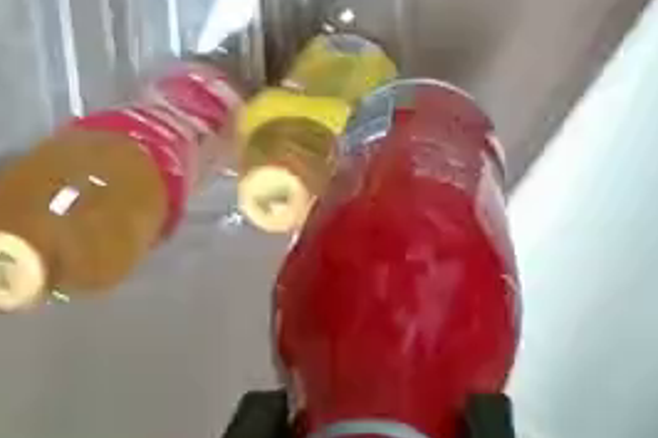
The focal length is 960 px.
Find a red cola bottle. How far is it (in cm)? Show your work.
Location: (389, 293)
Endpoints: (282, 371), (504, 381)
Size in pixels = √((504 - 282)² + (381 - 371)²) = 222 px
True size ≈ 3.9 cm
Depth = focal length × true size / size in pixels = 960 × 3.9 / 222 = 16.9 cm
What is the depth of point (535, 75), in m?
0.598
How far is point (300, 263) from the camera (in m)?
0.182
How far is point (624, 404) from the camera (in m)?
0.649
